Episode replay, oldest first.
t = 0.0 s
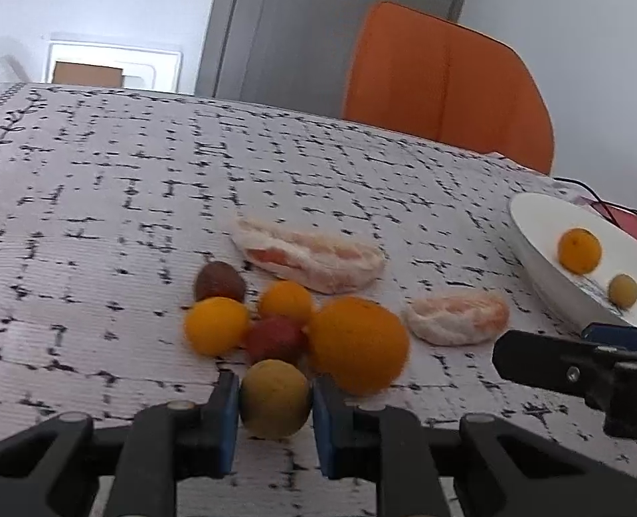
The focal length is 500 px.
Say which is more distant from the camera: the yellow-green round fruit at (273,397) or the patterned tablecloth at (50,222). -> the patterned tablecloth
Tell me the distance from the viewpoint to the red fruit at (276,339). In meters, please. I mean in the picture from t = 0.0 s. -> 0.187 m
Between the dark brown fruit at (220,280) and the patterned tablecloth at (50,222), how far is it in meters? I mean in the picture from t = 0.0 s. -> 0.101 m
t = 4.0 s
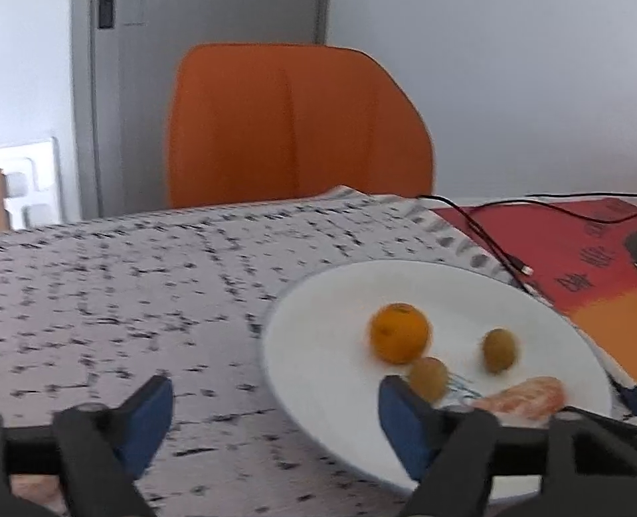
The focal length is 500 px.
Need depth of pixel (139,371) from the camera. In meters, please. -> 0.264 m
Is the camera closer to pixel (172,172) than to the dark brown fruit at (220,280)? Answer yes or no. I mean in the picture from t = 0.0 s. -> no
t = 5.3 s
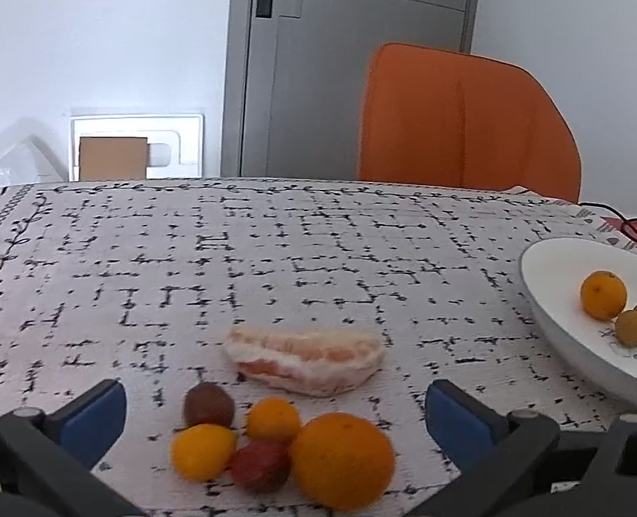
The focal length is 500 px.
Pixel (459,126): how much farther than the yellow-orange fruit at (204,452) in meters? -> 0.639 m
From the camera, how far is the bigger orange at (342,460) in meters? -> 0.173 m
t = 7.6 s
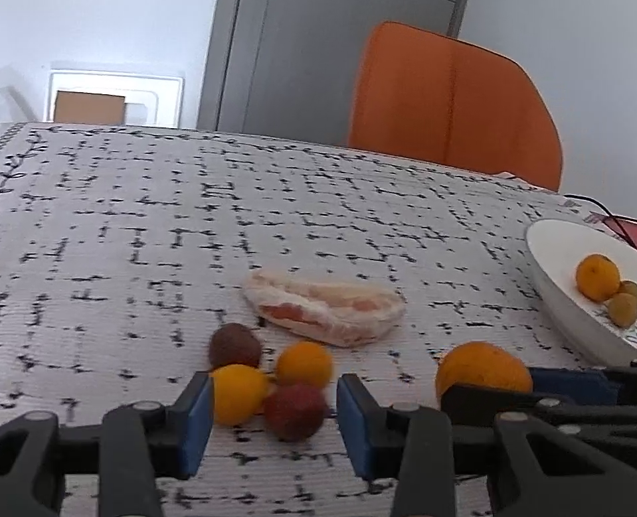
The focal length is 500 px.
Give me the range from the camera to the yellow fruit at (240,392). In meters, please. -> 0.178 m
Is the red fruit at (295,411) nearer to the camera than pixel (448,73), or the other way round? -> the red fruit at (295,411)
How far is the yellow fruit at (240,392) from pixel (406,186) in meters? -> 0.316 m
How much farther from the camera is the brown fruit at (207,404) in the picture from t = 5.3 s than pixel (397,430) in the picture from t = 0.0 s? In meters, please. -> 0.111 m
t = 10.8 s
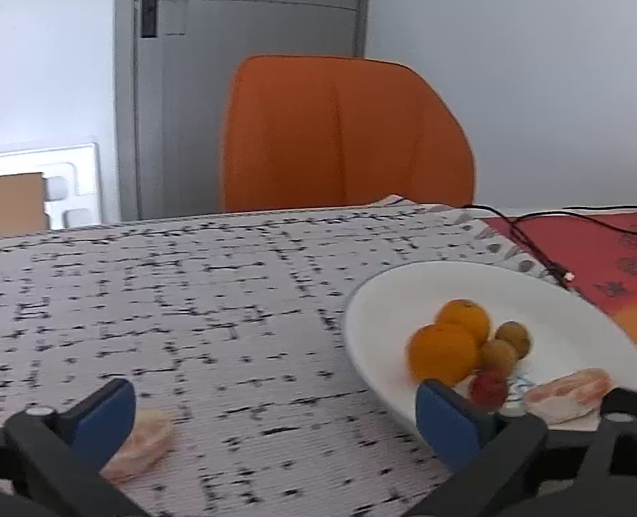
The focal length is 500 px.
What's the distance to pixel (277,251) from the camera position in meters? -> 0.428 m
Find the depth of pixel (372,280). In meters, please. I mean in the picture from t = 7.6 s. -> 0.295 m
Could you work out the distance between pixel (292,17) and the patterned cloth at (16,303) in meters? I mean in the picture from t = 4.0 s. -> 1.544 m
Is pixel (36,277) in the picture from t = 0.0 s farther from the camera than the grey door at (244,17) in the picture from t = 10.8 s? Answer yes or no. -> no
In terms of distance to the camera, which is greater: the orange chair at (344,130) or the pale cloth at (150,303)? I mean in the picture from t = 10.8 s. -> the orange chair
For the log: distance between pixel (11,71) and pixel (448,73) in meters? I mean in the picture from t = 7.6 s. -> 1.382 m
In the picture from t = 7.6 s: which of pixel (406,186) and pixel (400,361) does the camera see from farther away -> pixel (406,186)
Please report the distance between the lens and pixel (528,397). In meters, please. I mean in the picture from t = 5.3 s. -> 0.255 m
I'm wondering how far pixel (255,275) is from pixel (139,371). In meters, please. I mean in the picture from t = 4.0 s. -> 0.134 m
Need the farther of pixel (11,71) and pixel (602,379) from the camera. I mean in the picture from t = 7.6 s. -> pixel (11,71)
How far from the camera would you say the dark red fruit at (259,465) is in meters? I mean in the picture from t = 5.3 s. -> 0.178 m
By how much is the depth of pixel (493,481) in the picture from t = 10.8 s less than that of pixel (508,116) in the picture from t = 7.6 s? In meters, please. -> 0.783 m
